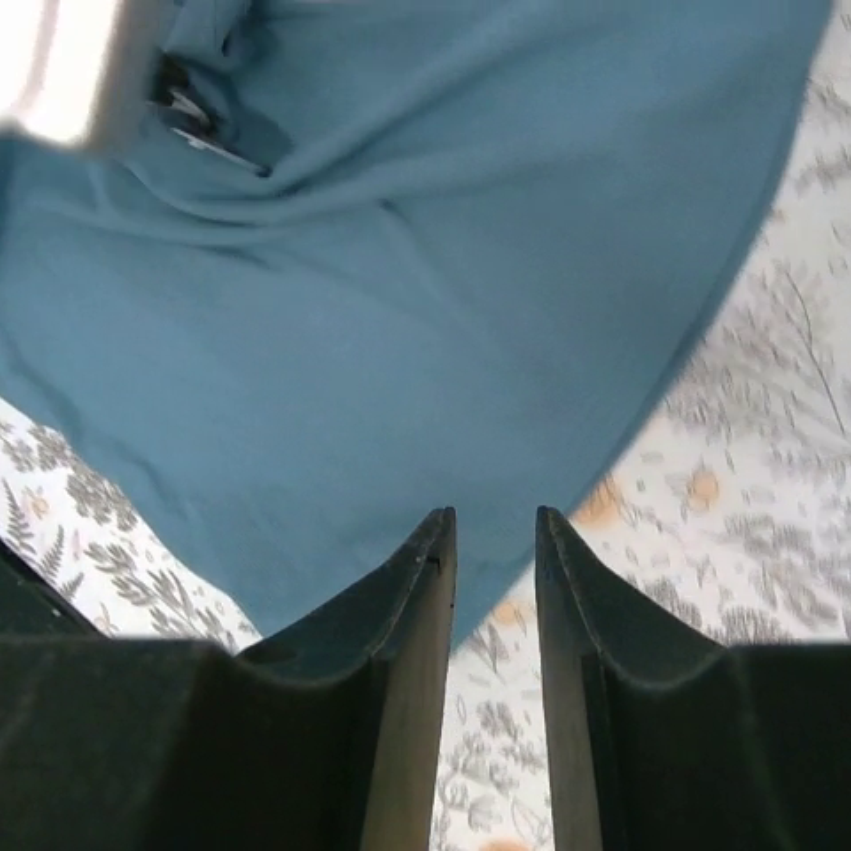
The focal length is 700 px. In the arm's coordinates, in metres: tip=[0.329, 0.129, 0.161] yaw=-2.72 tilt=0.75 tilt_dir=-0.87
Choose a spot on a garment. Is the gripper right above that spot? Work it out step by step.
Garment: pixel (493, 238)
Where the gripper would land: (588, 425)
Error right in the picture ≈ -0.039 m
Error up in the picture ≈ 0.076 m
Picture right, in the arm's axes = (cos(yaw), sin(yaw)) = (cos(-2.72), sin(-2.72)) = (-0.912, -0.409)
Picture up, in the arm's axes = (-sin(yaw), cos(yaw)) = (0.409, -0.912)
Move = error right * picture right + error up * picture up = -0.039 * (-0.912, -0.409) + 0.076 * (0.409, -0.912) = (0.067, -0.053) m
Goal = tip + move = (0.329, 0.129) + (0.067, -0.053) = (0.396, 0.076) m
Distance to move = sqrt(0.067^2 + (-0.053)^2) = 0.085 m
Lined up (within 0.02 m)? 0.085 >= 0.02, so no
